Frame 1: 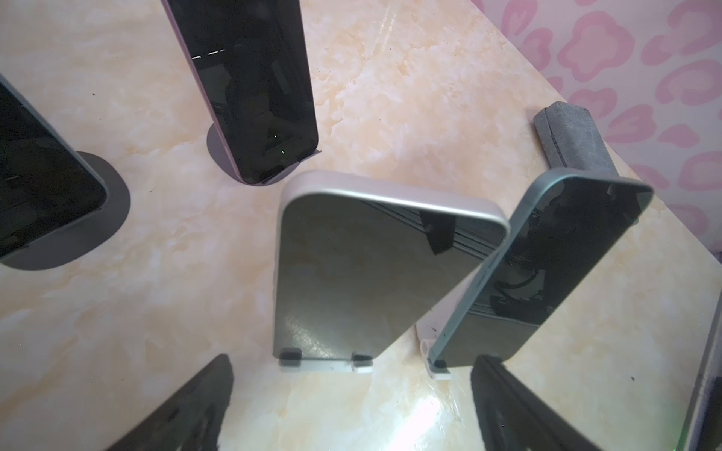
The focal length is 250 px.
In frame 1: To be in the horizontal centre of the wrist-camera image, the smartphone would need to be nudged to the right.
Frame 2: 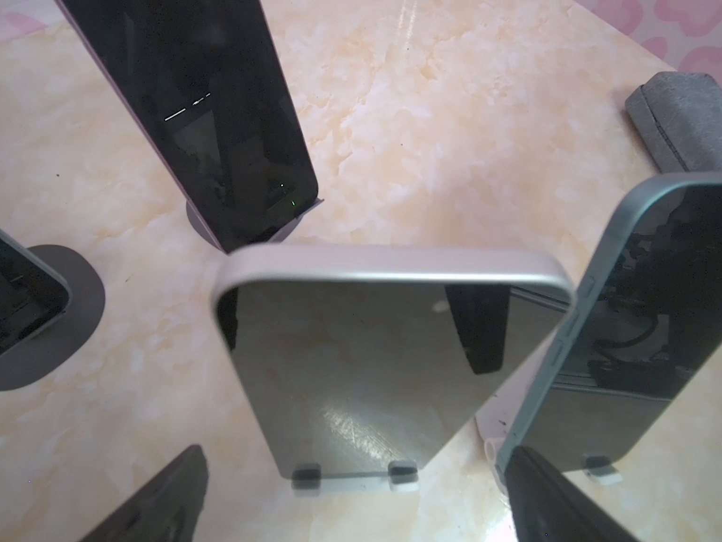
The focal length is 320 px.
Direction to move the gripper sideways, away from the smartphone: left.
